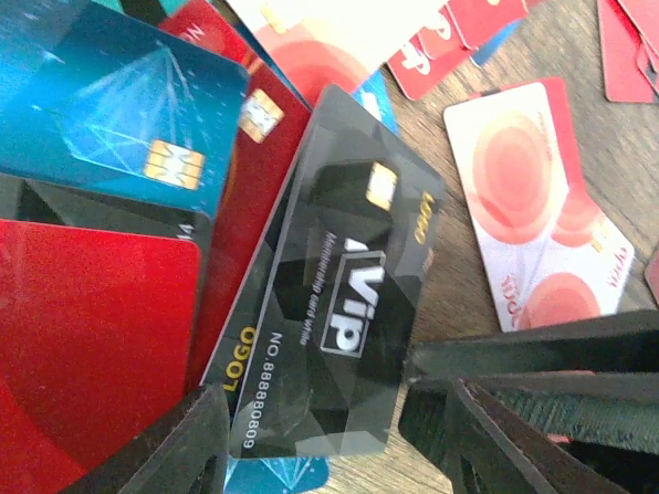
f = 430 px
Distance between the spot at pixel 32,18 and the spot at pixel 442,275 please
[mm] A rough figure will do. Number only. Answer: 122
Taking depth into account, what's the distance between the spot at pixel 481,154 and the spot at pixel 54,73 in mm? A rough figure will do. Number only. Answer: 124
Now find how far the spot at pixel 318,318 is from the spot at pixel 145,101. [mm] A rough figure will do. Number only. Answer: 64
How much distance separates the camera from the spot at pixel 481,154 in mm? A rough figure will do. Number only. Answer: 149
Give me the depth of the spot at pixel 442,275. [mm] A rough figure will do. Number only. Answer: 141
